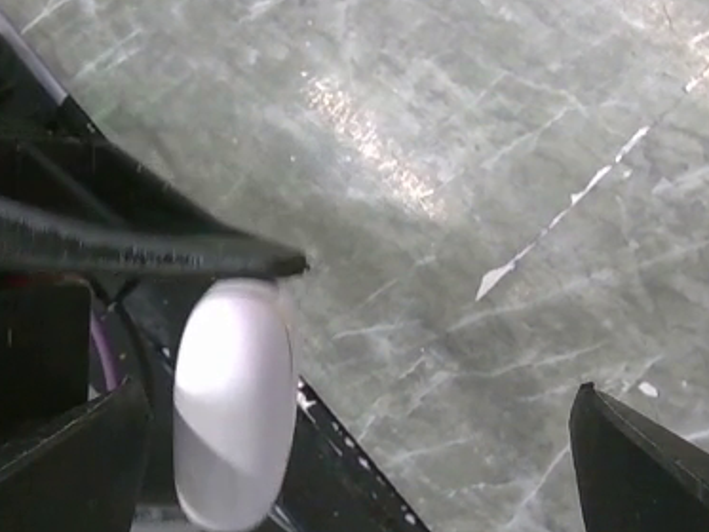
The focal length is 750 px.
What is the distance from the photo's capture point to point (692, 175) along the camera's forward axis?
31.8 centimetres

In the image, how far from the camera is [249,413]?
0.154 meters

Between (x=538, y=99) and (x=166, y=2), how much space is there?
0.745 feet

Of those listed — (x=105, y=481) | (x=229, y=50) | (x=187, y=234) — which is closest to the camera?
(x=105, y=481)

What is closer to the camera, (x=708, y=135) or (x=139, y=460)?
(x=139, y=460)

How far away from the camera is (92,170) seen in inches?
7.73

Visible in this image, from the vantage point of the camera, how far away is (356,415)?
0.397m

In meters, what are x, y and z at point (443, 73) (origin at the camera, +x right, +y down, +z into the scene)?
(0.043, -0.093, 0.367)

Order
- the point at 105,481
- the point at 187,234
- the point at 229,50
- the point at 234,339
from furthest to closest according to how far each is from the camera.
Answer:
the point at 229,50 > the point at 187,234 > the point at 234,339 > the point at 105,481

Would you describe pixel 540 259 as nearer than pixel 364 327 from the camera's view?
Yes

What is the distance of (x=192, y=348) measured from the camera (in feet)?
0.510

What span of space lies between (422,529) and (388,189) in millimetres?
177

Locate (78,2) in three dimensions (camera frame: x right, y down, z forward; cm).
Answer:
(-16.8, -16.0, 47.2)

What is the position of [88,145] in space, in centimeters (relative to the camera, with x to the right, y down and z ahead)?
(-6.9, -3.1, 19.9)

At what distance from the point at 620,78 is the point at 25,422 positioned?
0.273 m

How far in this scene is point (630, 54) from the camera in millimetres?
328

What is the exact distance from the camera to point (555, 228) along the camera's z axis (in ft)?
1.133

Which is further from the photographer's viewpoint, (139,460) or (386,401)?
(386,401)

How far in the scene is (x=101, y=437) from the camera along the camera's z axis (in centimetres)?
12.6

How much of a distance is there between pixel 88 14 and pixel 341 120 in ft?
0.620

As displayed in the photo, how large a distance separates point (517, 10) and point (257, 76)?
14.5 cm

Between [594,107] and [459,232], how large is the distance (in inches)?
3.33

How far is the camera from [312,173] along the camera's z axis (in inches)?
15.87
